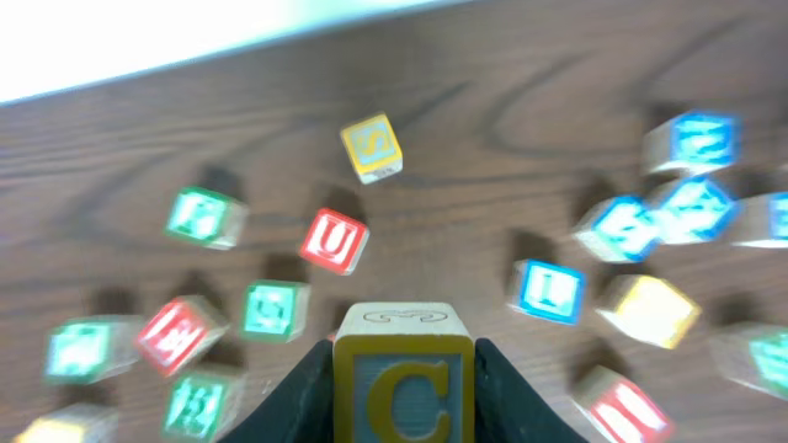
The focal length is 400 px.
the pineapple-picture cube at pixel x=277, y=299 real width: 35 mm
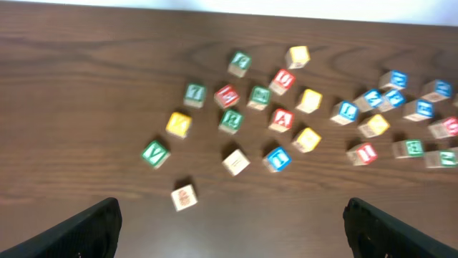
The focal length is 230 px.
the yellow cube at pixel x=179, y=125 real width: 33 mm
